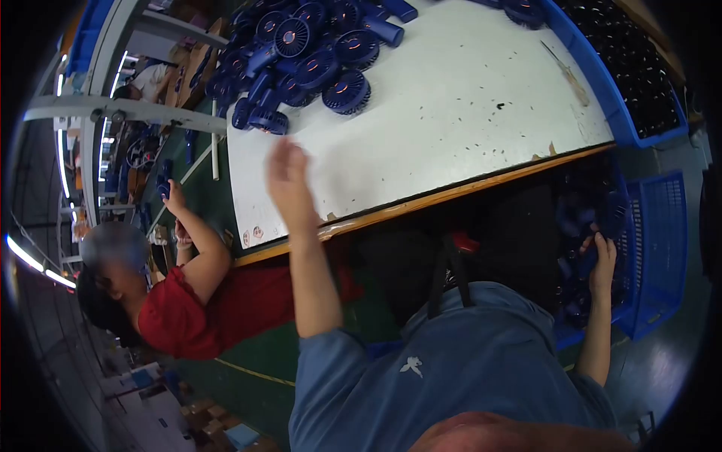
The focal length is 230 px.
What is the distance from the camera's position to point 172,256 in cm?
91.2

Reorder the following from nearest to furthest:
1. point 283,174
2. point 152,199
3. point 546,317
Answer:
point 283,174, point 546,317, point 152,199

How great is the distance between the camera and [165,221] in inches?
40.16

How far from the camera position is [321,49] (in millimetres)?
362

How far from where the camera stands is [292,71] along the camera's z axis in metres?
0.376

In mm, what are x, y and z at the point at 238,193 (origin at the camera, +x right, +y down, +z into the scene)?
(-333, -79, 543)

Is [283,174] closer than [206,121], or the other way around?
[283,174]

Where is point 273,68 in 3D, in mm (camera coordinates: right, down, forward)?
(-206, -347, 404)

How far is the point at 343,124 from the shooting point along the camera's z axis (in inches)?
16.06

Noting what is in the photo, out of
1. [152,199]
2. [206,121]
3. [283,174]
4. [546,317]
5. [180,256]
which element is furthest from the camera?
[152,199]

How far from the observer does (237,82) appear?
1.609 feet

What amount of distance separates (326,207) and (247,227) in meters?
0.250

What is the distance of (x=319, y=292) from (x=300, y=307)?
0.050 metres

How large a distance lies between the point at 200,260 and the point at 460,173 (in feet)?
2.086

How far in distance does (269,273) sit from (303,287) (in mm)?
401

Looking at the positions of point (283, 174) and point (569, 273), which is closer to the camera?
point (283, 174)

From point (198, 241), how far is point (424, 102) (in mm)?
668

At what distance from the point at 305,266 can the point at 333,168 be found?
18.7cm

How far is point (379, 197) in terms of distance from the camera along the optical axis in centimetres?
38.5

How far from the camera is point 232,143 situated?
1.809 ft

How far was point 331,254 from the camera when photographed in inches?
40.17

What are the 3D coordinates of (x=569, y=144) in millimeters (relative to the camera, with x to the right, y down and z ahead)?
(328, -127, 247)

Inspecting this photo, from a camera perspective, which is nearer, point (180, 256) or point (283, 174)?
point (283, 174)
